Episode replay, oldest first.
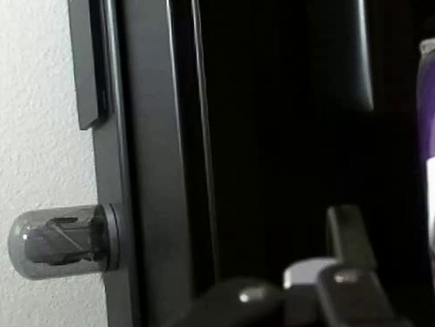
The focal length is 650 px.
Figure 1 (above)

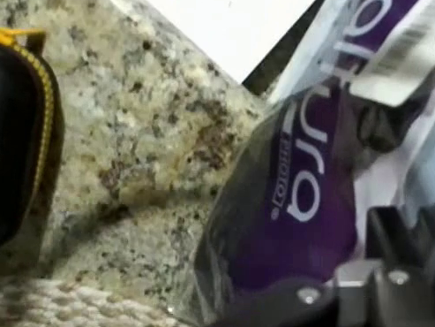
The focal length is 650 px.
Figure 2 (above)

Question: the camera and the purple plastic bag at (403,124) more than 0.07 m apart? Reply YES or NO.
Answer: YES

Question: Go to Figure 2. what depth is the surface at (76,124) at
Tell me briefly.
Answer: Roughly 0.328 m from the viewpoint.

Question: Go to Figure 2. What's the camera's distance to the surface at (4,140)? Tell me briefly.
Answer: The surface at (4,140) sits about 0.283 m away.

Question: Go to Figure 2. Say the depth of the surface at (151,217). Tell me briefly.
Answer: Its depth is about 0.335 m.

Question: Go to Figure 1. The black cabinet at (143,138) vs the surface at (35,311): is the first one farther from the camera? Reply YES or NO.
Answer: NO

